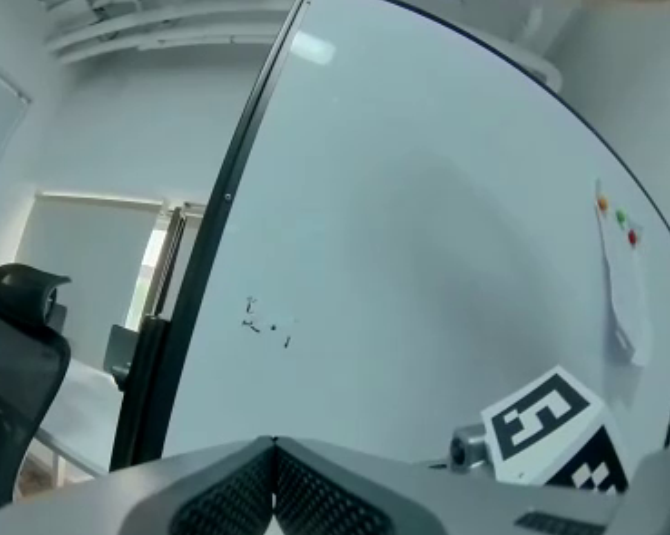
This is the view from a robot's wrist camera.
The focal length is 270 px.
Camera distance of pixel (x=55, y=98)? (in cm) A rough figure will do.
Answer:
132 cm
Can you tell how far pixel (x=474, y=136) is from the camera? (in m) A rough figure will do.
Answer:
0.33 m
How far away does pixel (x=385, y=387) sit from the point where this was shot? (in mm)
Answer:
225 mm
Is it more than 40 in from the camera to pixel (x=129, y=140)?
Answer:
yes
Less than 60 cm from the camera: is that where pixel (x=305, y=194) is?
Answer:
yes
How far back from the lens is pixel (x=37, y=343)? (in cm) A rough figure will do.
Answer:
42 cm
